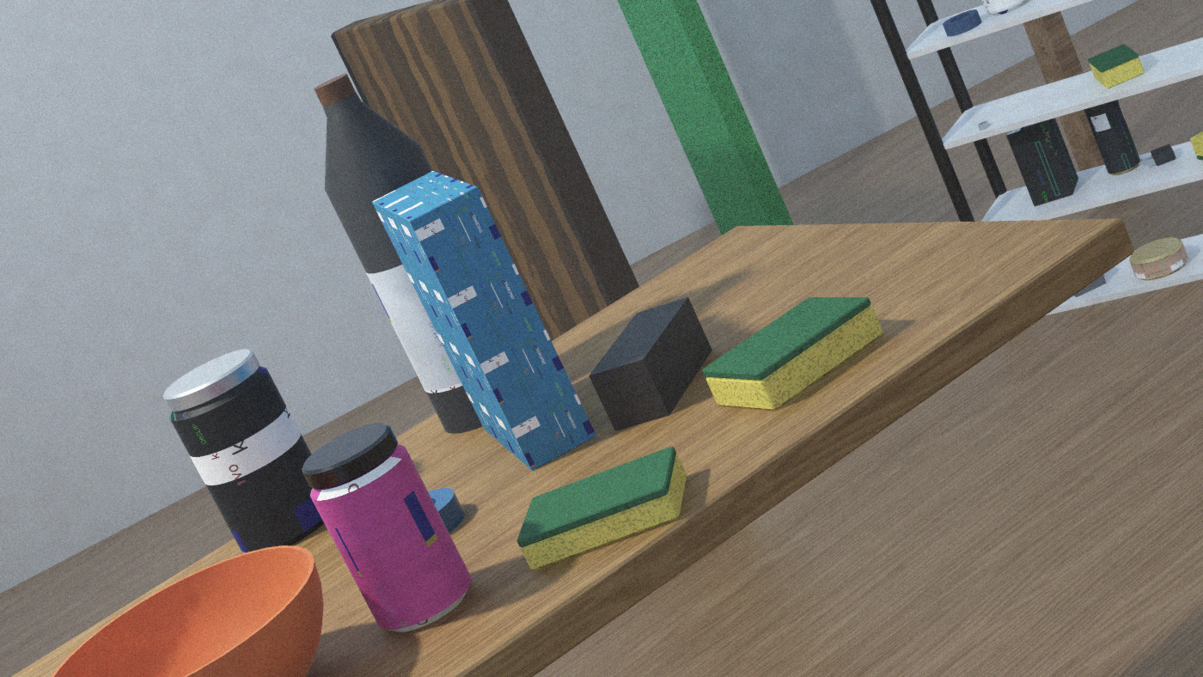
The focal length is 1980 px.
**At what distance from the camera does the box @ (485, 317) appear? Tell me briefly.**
Its depth is about 148 centimetres.

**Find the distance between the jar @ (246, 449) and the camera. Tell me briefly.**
The jar @ (246, 449) sits about 157 centimetres away.

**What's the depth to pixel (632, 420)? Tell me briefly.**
Somewhere near 150 centimetres.

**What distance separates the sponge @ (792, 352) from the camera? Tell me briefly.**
The camera is 141 centimetres from the sponge @ (792, 352).

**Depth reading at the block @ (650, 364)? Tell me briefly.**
Roughly 149 centimetres.

